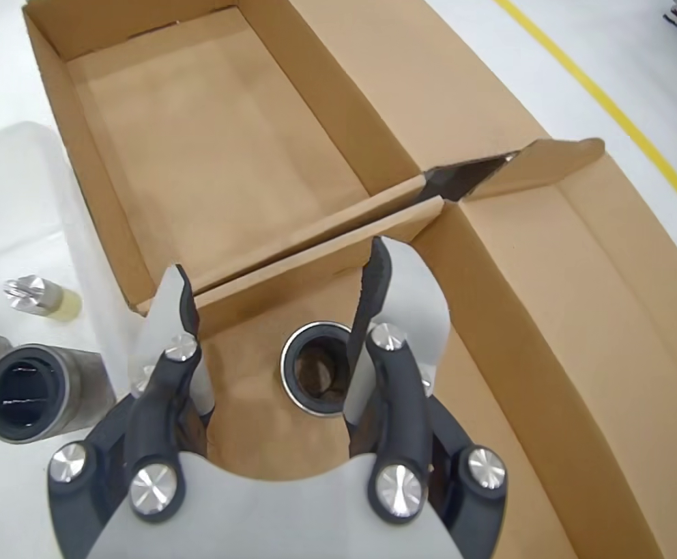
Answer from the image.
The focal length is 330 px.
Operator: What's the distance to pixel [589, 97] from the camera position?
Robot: Approximately 136.4 cm.
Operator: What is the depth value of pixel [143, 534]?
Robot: About 4.9 cm from the camera.
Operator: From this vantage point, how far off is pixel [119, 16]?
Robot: 28.0 cm or so.
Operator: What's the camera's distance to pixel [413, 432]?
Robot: Roughly 7.1 cm.
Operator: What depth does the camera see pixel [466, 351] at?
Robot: It's roughly 27.5 cm from the lens.
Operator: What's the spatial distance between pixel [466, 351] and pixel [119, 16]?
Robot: Around 45.6 cm.
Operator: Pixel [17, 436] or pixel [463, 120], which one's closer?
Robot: Pixel [17, 436] is closest.
